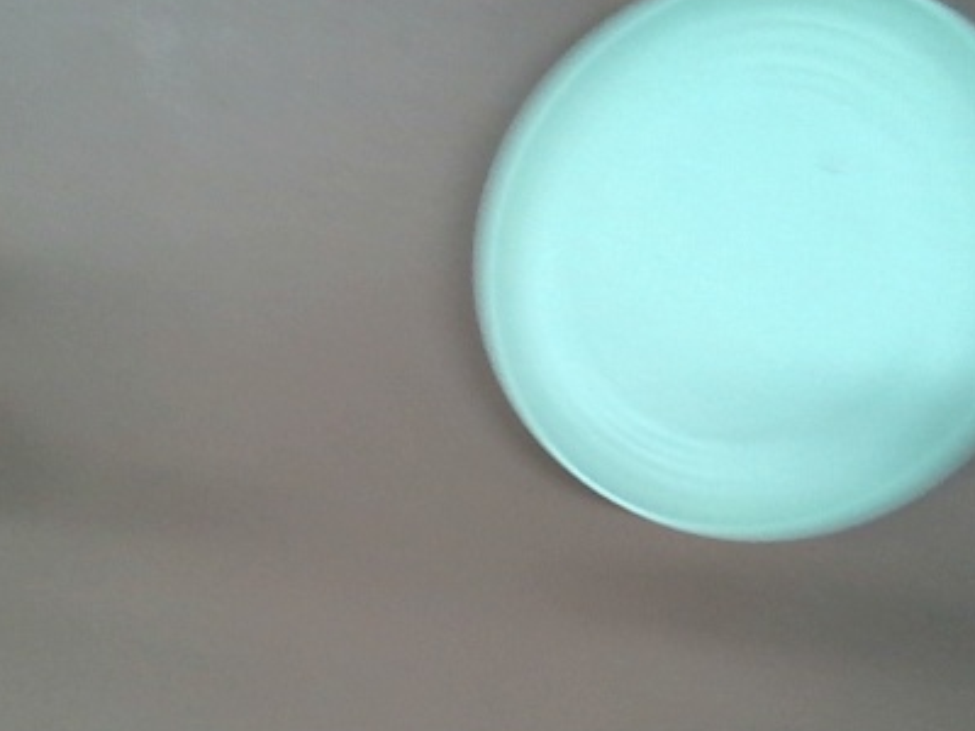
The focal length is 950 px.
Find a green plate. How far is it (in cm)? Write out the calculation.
Location: (776, 249)
Opposite edges: (605, 495), (942, 6)
Size in the image = sqrt((942 - 605)**2 + (495 - 6)**2) = 594 px
Real size ~ 22.8 cm
Distance = focal length * real size / size in the image = 950 * 22.8 / 594 = 36.5 cm
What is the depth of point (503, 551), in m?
0.461
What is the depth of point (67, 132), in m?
0.433
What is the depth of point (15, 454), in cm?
48.8
